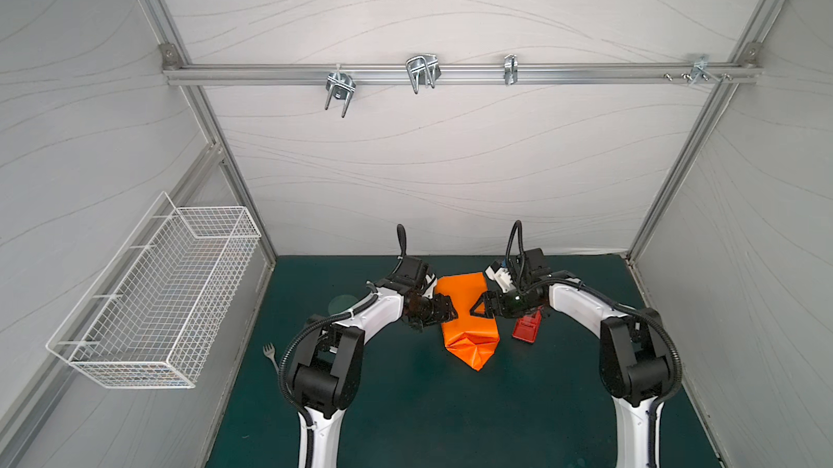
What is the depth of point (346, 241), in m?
1.231
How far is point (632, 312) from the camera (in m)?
0.612
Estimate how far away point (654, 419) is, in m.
0.596
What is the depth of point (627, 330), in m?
0.624
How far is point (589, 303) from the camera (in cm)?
67.1
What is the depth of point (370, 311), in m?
0.650
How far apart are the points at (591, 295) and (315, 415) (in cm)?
51.0
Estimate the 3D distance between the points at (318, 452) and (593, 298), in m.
0.532
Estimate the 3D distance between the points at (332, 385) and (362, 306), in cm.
14.3
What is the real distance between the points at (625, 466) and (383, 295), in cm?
52.4
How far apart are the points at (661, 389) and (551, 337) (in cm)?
44.3
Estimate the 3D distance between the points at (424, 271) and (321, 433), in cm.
41.0
